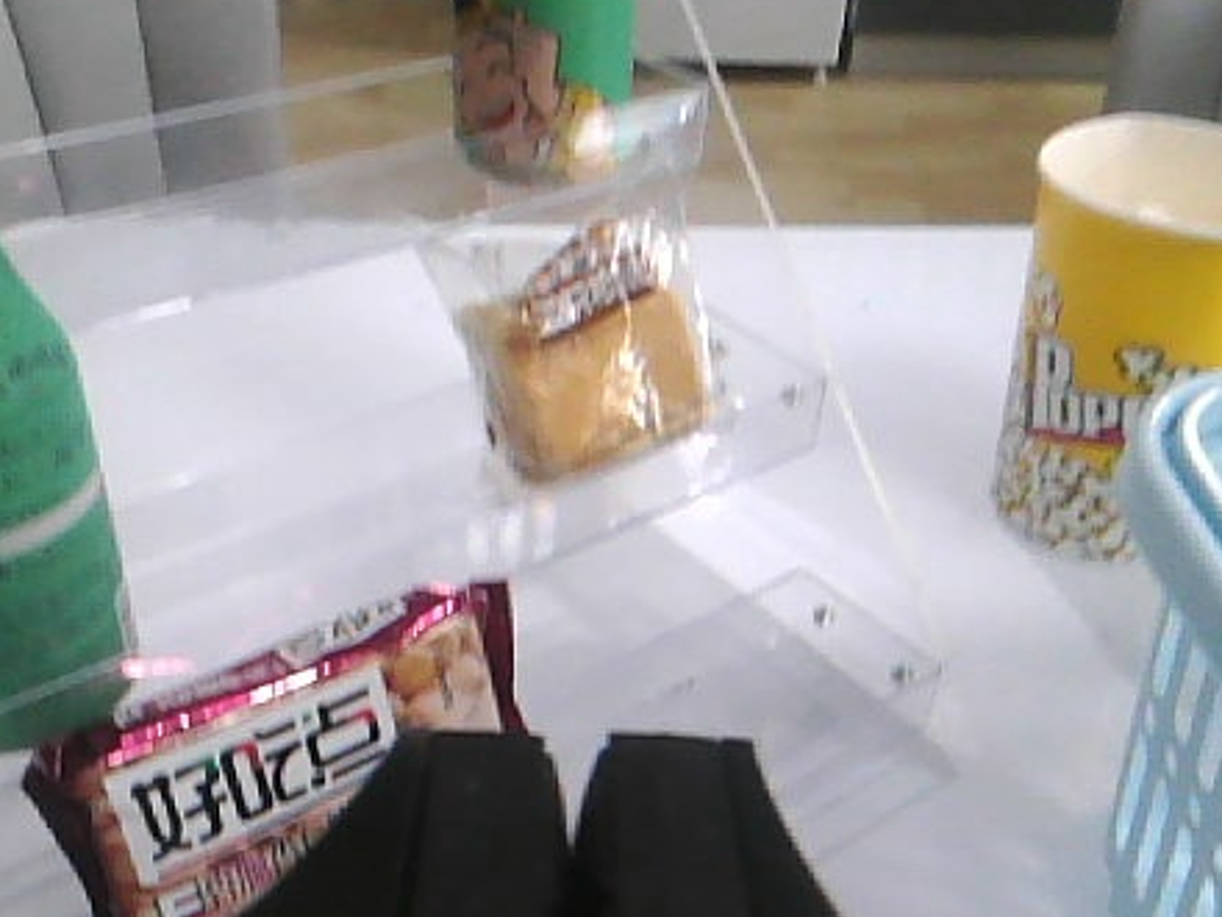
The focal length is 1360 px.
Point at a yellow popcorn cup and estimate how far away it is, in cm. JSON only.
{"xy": [1181, 229], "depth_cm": 50.5}
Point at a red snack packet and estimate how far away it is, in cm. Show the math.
Location: (190, 804)
Opposite edges: (77, 872), (509, 680)
Apparent size = sqrt((509 - 77)^2 + (872 - 680)^2) = 473 px
Physical size ≈ 13.1 cm
Depth = focal length * physical size / apparent size = 1360 * 13.1 / 473 = 37.7 cm
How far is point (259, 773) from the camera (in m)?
0.372
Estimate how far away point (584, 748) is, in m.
0.529
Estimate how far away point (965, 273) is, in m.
0.846
